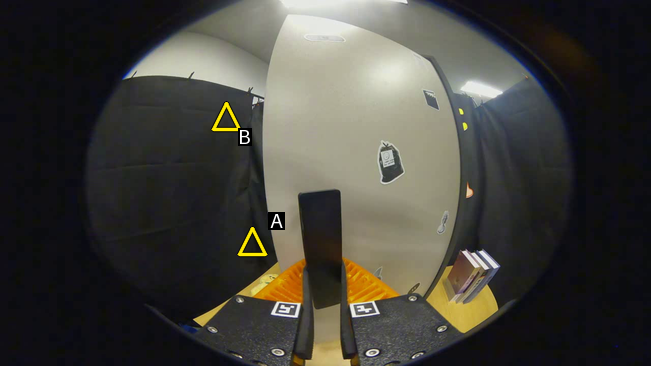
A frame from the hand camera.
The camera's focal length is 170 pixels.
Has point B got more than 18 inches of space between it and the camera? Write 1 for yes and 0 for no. 1
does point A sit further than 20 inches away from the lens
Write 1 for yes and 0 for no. 1
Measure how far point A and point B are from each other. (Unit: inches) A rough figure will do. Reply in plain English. It comes to 41 inches.
